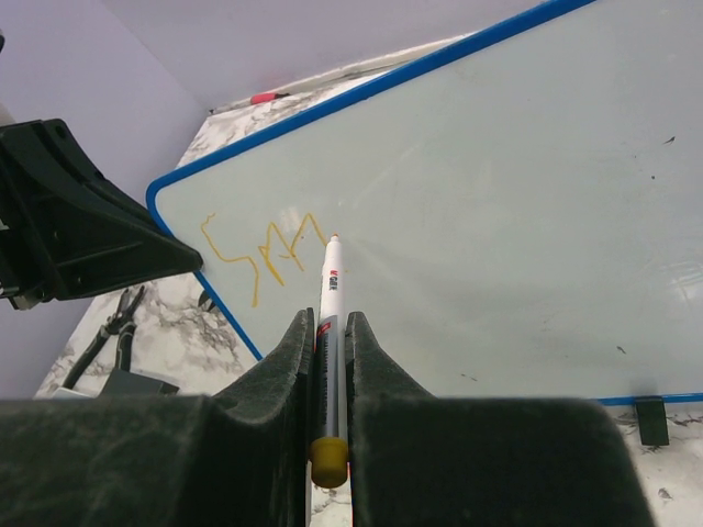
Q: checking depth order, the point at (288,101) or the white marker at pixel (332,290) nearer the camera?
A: The white marker at pixel (332,290).
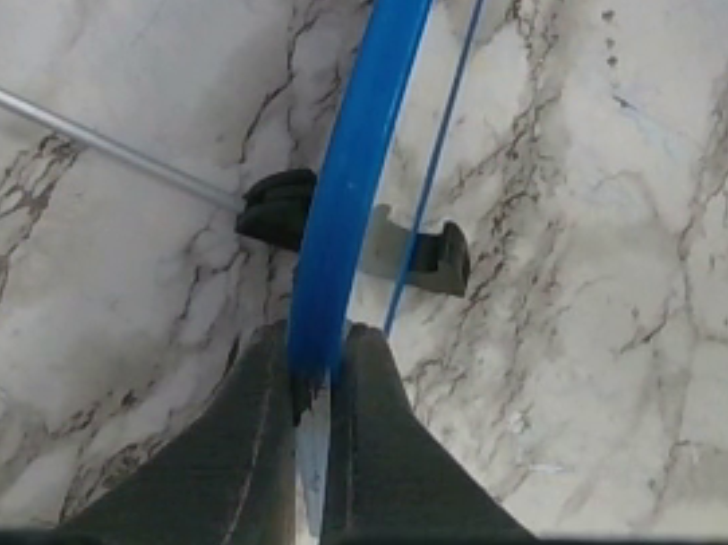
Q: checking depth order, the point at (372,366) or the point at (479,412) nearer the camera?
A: The point at (372,366).
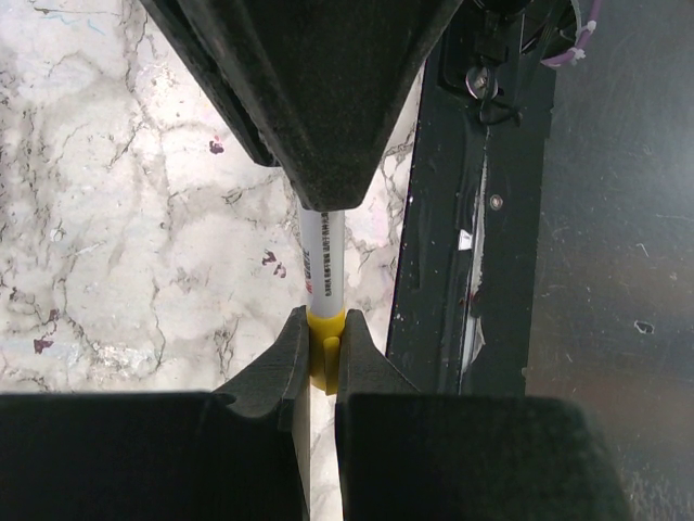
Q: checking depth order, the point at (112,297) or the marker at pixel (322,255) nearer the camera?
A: The marker at pixel (322,255).
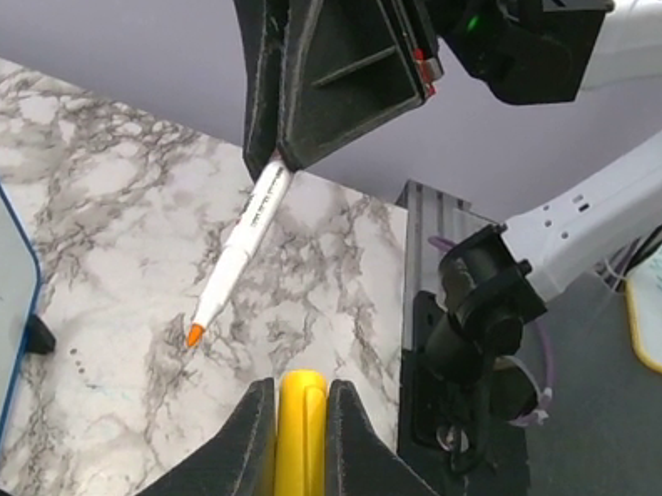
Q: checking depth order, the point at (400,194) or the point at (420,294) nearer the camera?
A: The point at (420,294).
